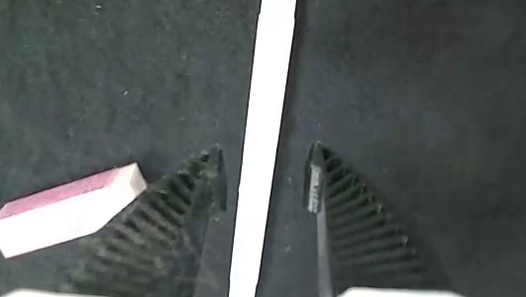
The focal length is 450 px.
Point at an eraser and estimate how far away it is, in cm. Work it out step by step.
Position in the image: (68, 209)
Edges: (59, 185), (76, 237)
Span in pixels = sqrt((76 - 59)^2 + (237 - 185)^2) = 55 px
Physical span: about 2.1 cm
Depth = focal length * physical span / span in pixels = 450 * 2.1 / 55 = 17.2 cm
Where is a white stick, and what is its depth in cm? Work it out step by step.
Position in the image: (263, 140)
Edges: (243, 138), (279, 143)
Span in pixels = sqrt((279 - 243)^2 + (143 - 138)^2) = 36 px
Physical span: about 1.3 cm
Depth = focal length * physical span / span in pixels = 450 * 1.3 / 36 = 16.2 cm
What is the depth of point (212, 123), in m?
0.167
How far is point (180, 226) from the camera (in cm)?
10.1
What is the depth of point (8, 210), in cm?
17.5
